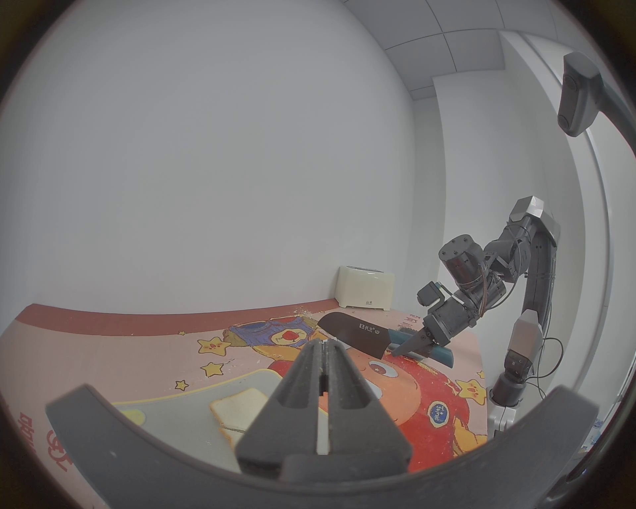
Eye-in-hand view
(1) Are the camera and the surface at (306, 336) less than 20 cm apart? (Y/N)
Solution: N
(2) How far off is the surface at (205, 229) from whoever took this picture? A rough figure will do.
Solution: Looks like 39 cm.
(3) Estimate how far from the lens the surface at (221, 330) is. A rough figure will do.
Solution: 34 cm.
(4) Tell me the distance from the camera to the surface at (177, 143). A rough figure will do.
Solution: About 30 cm from the camera.
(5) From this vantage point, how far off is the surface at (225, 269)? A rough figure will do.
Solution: Estimated at 44 cm.
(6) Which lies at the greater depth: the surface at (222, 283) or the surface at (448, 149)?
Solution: The surface at (448, 149) is further away.
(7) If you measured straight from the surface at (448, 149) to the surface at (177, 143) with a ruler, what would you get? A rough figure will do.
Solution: Looks like 179 cm.
